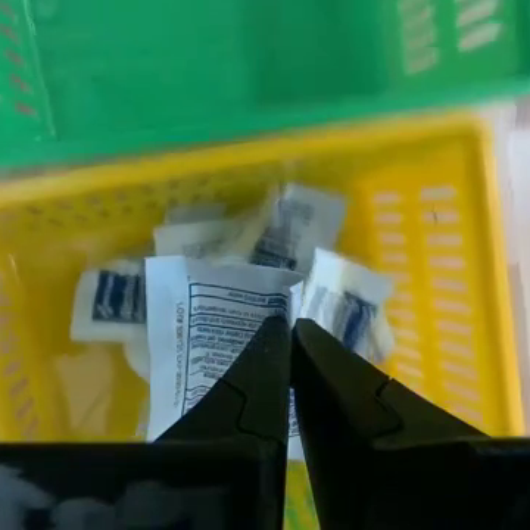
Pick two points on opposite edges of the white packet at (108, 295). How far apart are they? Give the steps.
Actual span ≈ 2.4 cm
Opposite edges: (108, 264), (108, 340)
Span in pixels = 340 − 264 = 76 px
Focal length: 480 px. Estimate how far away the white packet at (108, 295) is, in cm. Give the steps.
Depth = focal length × actual span ÷ span in pixels = 480 × 2.4 ÷ 76 = 15.2 cm
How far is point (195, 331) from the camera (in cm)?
13.7
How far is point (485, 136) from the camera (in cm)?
13.0
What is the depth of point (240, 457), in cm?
3.5
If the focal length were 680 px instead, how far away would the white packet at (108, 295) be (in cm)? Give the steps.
Depth = focal length × actual span ÷ span in pixels = 680 × 2.4 ÷ 76 = 21.5 cm
